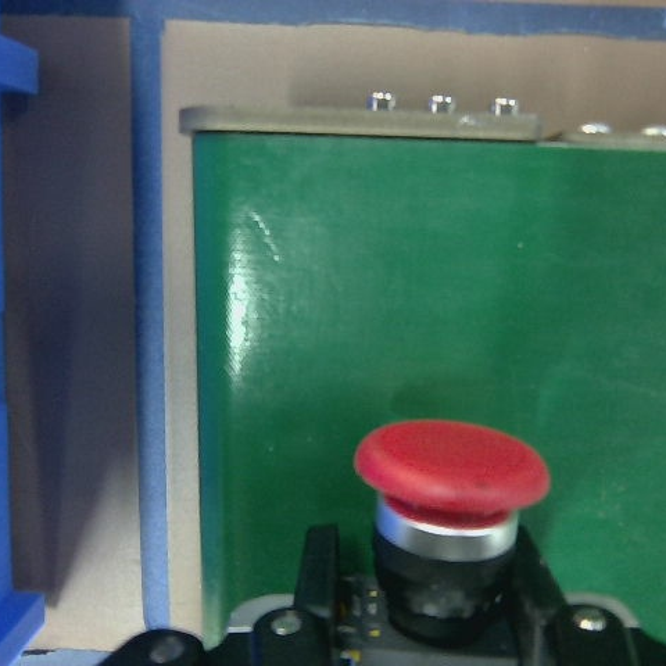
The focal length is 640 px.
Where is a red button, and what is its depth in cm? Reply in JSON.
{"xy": [447, 472], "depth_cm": 13.1}
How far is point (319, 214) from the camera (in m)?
0.150
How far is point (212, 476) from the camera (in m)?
0.165
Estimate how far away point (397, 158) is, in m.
0.147
